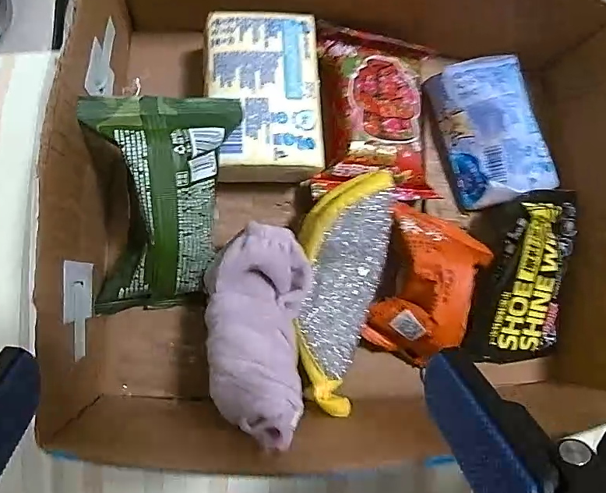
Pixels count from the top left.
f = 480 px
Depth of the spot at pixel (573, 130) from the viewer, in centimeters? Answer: 32.4 centimeters
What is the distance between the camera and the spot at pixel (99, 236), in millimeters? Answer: 252 millimeters
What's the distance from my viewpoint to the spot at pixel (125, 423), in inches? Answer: 8.7 inches
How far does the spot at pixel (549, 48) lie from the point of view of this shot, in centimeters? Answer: 31.7 centimeters
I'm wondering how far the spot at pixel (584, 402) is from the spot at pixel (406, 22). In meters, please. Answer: 0.288 meters
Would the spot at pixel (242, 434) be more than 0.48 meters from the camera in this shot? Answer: no
